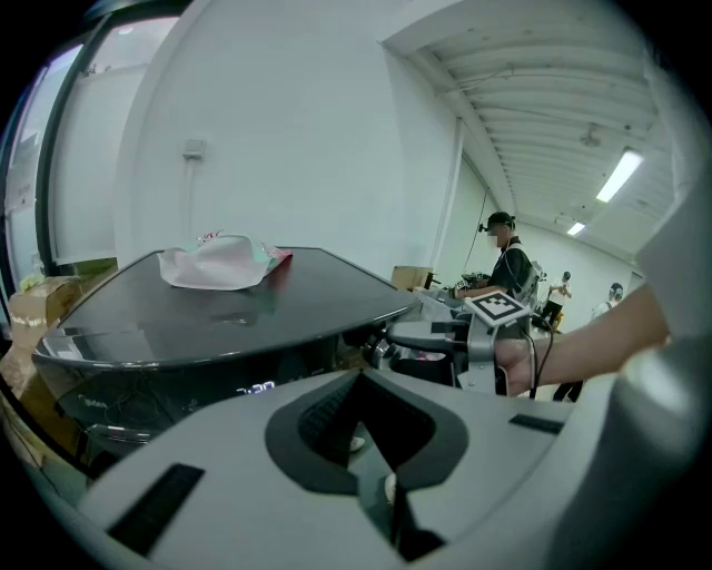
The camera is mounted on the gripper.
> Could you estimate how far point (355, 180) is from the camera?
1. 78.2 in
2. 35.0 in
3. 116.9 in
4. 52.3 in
2
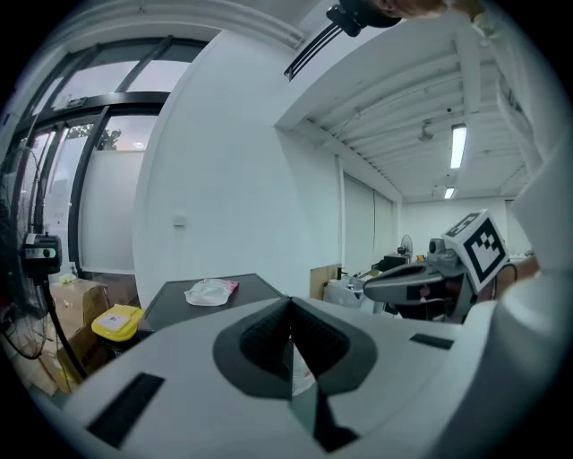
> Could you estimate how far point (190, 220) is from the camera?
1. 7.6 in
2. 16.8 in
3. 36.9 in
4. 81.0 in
3
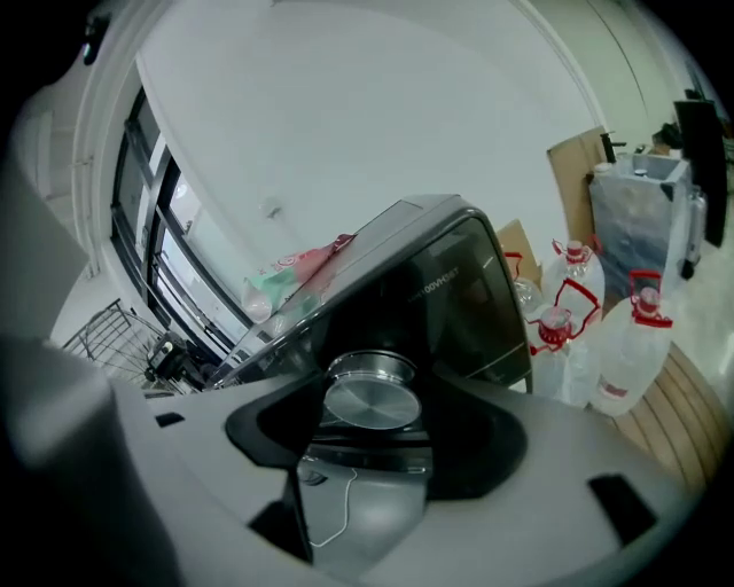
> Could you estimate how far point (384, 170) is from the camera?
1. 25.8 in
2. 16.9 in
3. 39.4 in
1
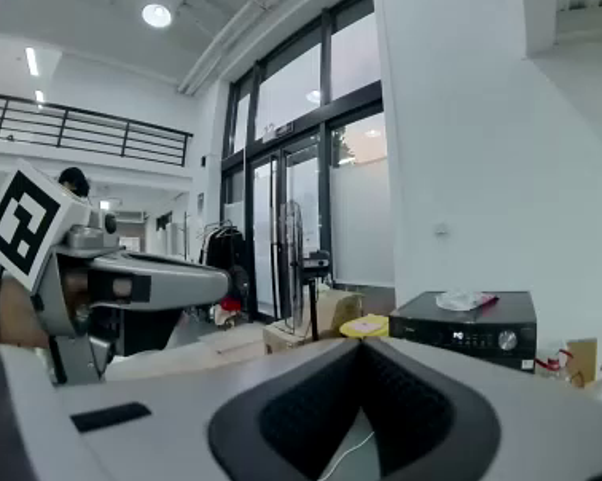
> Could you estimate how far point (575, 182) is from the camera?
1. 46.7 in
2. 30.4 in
2
